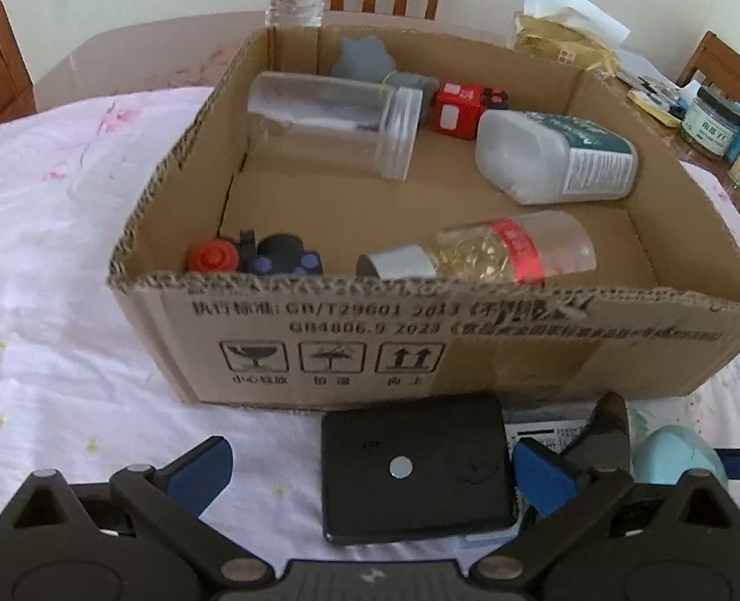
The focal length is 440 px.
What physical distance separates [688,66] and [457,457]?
1580mm

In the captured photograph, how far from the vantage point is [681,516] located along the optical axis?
60mm

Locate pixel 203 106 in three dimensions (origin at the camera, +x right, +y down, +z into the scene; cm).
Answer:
(-7.3, -8.8, 17.1)

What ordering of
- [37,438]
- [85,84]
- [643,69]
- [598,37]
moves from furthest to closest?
1. [643,69]
2. [598,37]
3. [85,84]
4. [37,438]

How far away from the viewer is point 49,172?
244 millimetres

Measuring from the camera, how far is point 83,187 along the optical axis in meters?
0.233

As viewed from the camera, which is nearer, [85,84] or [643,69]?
[85,84]

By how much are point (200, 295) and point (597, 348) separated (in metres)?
0.125

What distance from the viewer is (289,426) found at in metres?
0.161

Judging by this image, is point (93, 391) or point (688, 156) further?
point (688, 156)

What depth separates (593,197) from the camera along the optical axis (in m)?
0.230

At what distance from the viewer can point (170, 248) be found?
5.46 inches

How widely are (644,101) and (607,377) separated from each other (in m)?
0.500

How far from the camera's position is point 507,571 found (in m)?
0.056

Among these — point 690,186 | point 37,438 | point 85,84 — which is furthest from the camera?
point 85,84

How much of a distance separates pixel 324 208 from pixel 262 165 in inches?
2.10

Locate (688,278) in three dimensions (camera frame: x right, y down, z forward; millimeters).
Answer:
(169, -16, 187)

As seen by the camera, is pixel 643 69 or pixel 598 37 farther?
pixel 643 69

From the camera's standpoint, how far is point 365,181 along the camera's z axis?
229 mm

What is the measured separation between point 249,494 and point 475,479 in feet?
0.265

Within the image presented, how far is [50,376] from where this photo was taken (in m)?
0.155

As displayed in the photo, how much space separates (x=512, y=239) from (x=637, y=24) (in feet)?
4.846

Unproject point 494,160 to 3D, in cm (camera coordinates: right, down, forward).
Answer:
(7.1, -8.2, 23.6)
